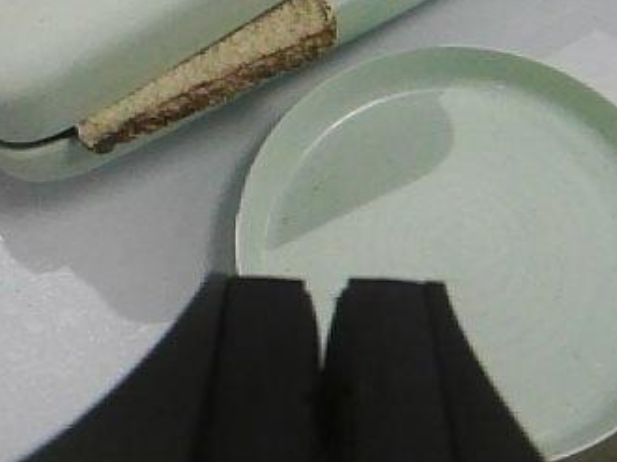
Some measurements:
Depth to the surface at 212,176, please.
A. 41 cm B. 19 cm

A. 41 cm

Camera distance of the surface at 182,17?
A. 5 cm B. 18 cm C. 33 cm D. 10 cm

C. 33 cm

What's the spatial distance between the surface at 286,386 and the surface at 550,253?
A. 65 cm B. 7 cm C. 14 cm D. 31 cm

D. 31 cm

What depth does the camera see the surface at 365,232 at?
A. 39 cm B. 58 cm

A. 39 cm

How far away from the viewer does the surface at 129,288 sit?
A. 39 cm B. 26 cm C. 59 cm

A. 39 cm

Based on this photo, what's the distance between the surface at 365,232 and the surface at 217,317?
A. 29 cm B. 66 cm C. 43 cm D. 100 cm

A. 29 cm

